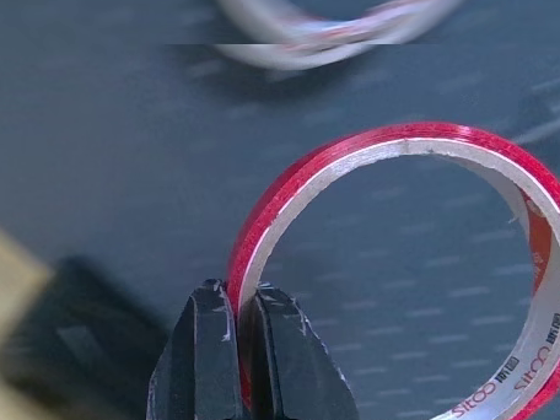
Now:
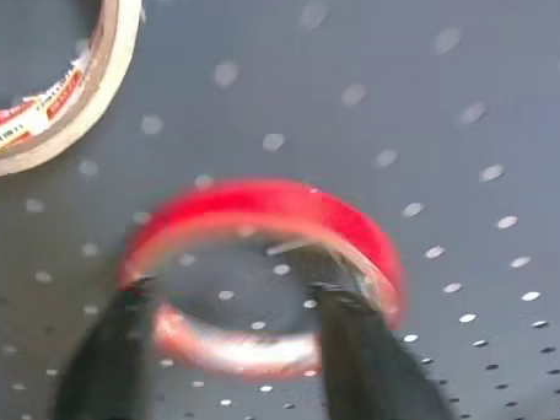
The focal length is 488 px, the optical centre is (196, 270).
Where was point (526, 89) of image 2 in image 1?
out of view
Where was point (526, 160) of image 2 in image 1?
out of view
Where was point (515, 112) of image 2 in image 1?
out of view
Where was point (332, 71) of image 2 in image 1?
out of view
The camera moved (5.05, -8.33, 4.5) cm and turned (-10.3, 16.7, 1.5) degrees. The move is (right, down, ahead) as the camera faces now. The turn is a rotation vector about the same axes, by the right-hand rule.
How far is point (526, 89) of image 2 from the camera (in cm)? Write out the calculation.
Match in image 1: out of view, so can't triangulate
Depth ~ 14.4 cm
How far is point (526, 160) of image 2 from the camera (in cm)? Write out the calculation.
Match in image 1: out of view, so can't triangulate
Depth ~ 16.2 cm
